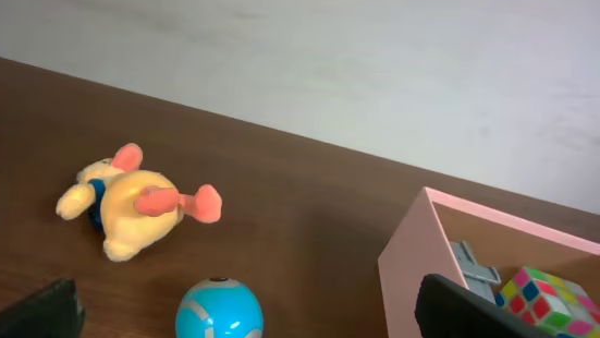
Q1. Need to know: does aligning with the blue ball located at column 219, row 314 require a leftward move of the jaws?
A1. yes

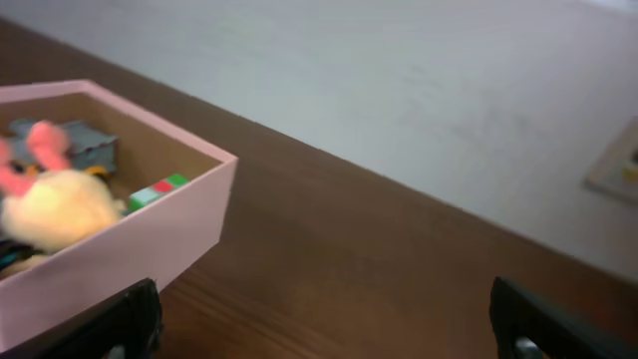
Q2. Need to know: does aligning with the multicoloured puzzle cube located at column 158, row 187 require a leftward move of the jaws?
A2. yes

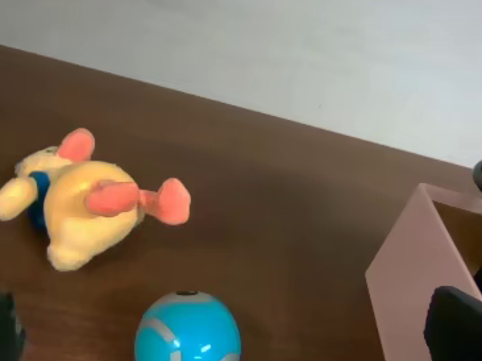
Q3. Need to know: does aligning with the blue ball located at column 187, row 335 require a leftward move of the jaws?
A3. yes

